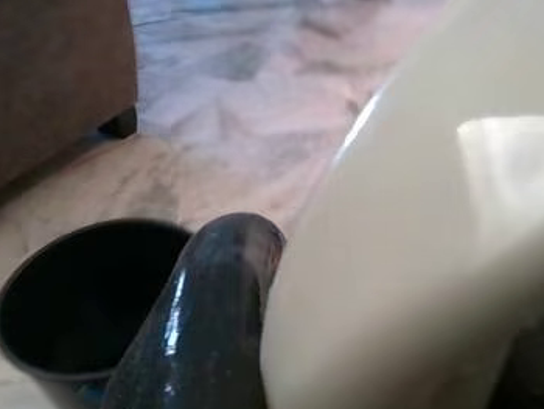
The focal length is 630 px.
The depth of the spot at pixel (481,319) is 69 mm.
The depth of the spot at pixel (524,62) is 68 mm.
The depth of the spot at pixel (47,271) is 855 mm.
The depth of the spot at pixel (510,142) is 66 mm.
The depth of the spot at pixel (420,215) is 72 mm.
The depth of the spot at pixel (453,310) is 69 mm.
